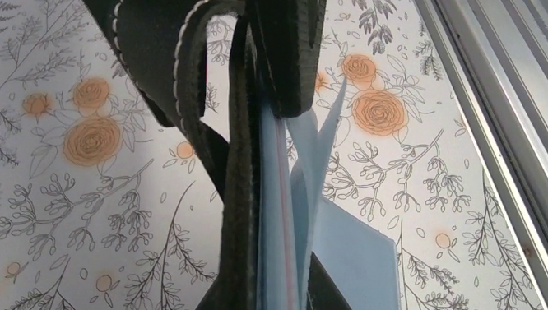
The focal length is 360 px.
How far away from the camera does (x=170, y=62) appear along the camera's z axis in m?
0.075

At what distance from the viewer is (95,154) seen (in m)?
0.239

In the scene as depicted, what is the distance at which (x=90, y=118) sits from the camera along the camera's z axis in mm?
250

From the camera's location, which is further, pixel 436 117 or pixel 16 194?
pixel 436 117

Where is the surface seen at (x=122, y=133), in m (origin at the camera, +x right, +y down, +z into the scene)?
(-0.106, -0.015, 0.246)

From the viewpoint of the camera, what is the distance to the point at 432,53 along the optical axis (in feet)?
0.930

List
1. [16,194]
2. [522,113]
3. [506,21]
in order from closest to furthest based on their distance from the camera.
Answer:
[16,194] → [522,113] → [506,21]

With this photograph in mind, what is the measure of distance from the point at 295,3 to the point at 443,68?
0.832 feet

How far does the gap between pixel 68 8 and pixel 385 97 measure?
273mm

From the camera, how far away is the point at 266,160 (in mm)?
66

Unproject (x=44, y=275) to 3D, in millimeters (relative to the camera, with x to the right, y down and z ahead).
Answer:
(-134, 70, 205)

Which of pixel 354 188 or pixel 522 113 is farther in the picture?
pixel 522 113

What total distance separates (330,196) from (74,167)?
0.170 metres

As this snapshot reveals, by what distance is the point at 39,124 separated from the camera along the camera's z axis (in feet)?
0.809

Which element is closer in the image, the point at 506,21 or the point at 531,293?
the point at 531,293

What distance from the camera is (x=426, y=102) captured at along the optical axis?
10.38 inches

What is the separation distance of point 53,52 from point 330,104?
0.726 ft

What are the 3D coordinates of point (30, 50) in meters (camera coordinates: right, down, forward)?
(-0.194, -0.083, 0.275)

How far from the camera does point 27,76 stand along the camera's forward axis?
0.866ft

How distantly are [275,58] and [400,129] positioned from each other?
20.3 cm

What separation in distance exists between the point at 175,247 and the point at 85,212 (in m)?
0.063

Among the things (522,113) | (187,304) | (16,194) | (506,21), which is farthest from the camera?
(506,21)

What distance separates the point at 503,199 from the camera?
0.238 m
